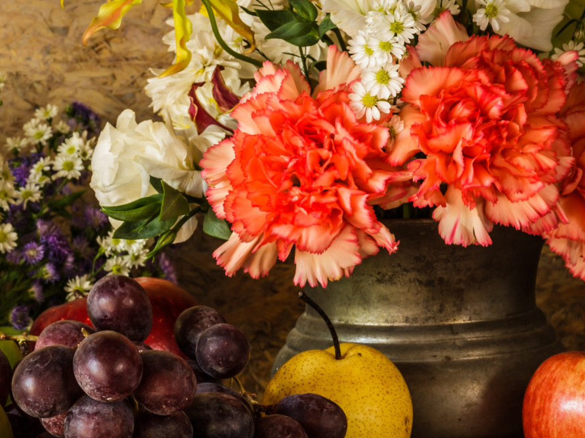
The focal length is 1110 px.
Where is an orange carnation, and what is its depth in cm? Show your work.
Position in the image: (303, 176)
Edge pixels: (295, 278), (330, 47)
Size in the image = √((330 − 295)² + (278 − 47)²) = 234 px
Real size ≈ 10.9 cm
Distance = focal length × real size / size in the image = 1110 × 10.9 / 234 = 51.7 cm
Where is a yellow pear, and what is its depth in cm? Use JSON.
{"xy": [360, 406], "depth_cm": 55.3}
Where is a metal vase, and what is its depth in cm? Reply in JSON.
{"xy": [445, 336], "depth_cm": 59.9}
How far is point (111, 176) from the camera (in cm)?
57.8
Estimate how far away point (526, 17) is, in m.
0.524
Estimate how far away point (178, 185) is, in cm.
57.3
